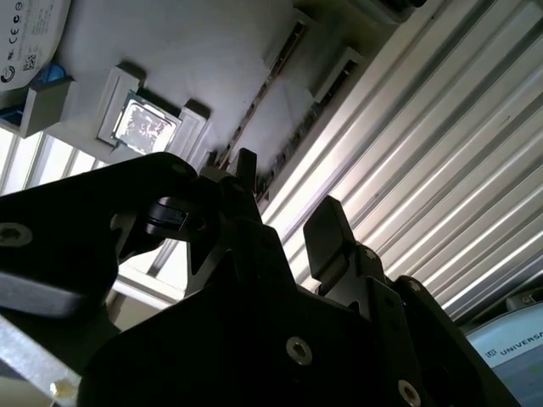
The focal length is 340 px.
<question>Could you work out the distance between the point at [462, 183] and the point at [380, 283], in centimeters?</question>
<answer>Just about 20.2 cm.</answer>
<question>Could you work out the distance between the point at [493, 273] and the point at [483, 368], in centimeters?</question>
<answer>Just about 26.5 cm.</answer>
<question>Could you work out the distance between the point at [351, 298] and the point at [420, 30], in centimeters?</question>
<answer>Just about 18.5 cm.</answer>
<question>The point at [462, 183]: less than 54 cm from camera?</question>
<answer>yes</answer>
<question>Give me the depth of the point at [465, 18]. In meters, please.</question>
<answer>Its depth is about 0.203 m.</answer>
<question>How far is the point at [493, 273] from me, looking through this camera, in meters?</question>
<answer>Around 0.305 m.</answer>
